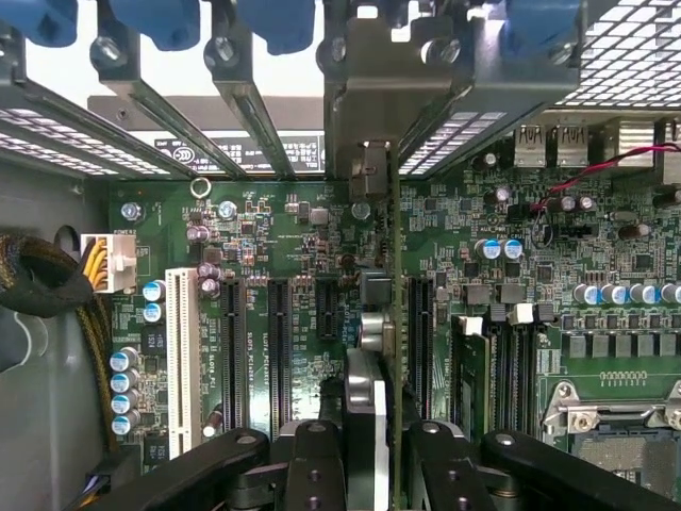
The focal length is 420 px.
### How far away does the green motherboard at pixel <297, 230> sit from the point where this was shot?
18.4 cm.

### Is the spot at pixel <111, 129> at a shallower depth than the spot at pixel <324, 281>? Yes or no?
Yes.

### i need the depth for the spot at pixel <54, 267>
14.3 cm.

